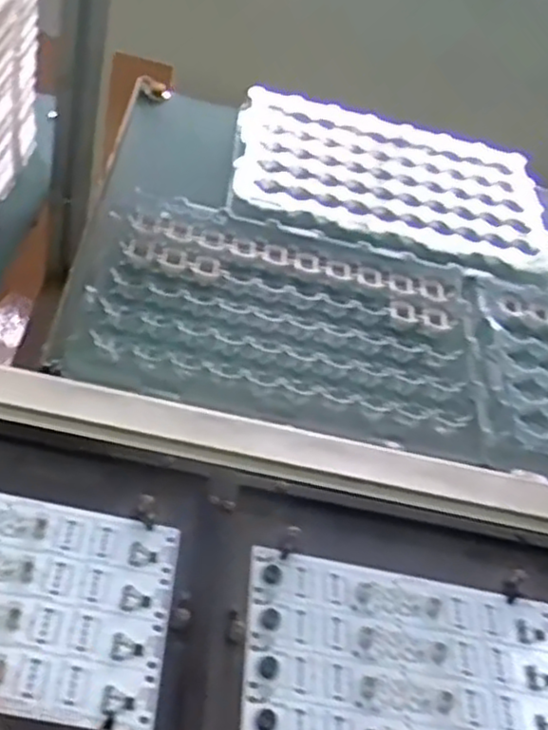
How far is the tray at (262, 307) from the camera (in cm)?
64.5
